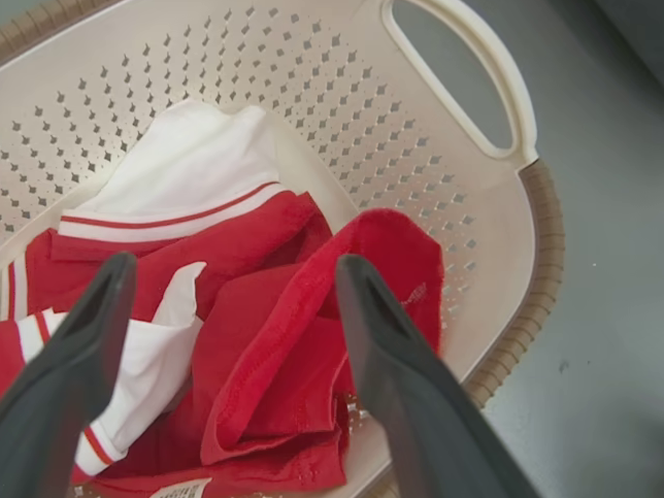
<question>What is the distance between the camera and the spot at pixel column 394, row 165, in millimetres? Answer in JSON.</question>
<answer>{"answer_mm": 314}</answer>
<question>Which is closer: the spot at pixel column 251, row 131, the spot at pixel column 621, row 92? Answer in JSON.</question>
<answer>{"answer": "spot at pixel column 251, row 131"}</answer>
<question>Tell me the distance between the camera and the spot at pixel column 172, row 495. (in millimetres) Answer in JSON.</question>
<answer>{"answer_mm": 219}</answer>
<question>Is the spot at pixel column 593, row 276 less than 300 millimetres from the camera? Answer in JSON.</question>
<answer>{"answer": false}</answer>
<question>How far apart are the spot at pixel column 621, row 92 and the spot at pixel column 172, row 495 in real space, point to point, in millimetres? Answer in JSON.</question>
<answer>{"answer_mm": 497}</answer>
